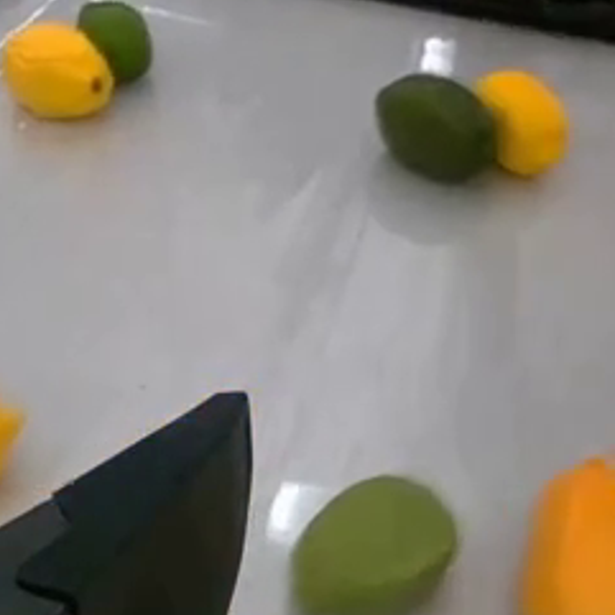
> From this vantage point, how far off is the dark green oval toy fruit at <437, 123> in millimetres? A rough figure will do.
443 mm
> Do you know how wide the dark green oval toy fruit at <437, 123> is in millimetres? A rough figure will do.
63 mm
